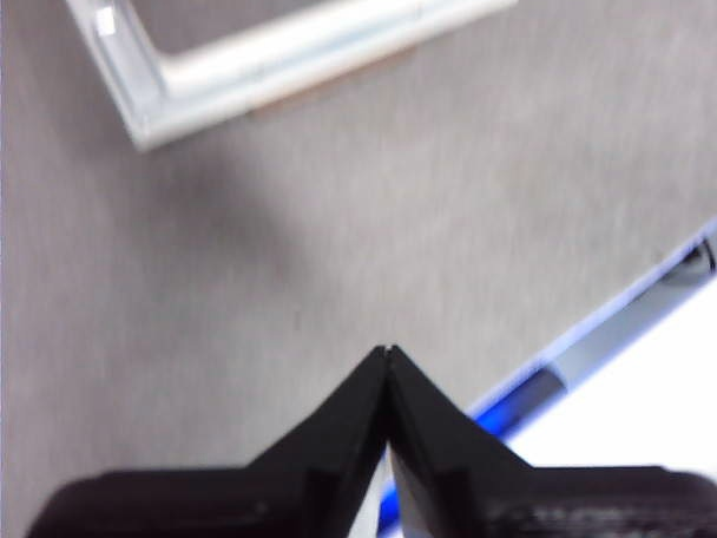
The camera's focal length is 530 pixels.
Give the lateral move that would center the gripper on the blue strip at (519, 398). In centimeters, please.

Roughly 8.7 centimeters to the right.

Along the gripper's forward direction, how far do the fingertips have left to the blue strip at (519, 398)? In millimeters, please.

About 194 millimeters along the axis.

